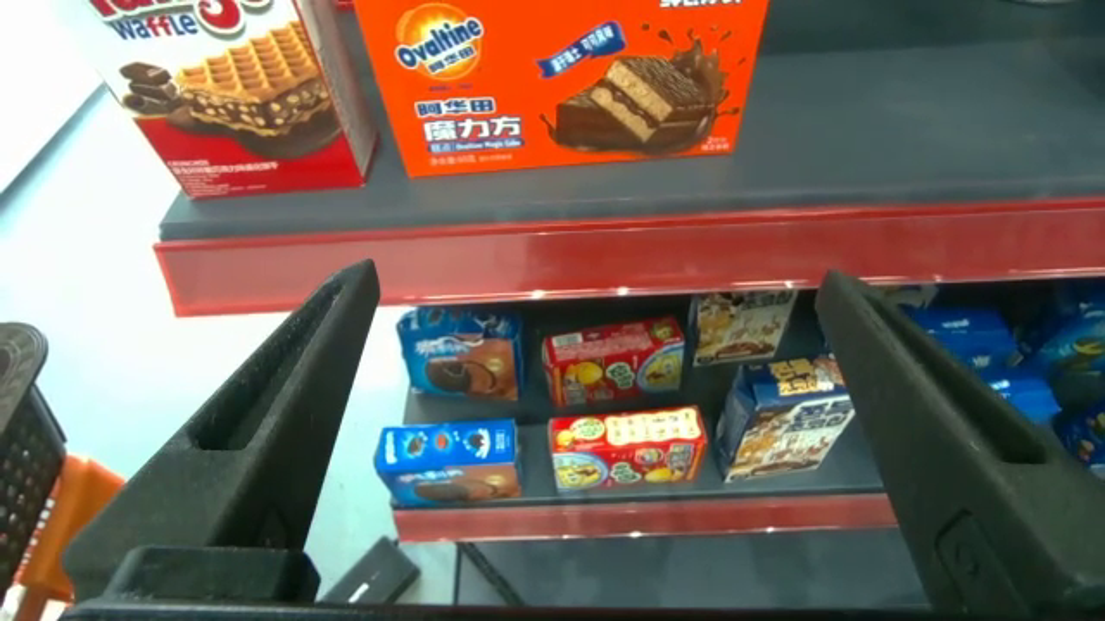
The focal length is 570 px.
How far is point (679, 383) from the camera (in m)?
0.583
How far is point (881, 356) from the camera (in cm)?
10.3
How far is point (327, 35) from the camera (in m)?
0.236
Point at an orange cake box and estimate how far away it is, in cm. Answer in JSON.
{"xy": [574, 80], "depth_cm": 23.9}
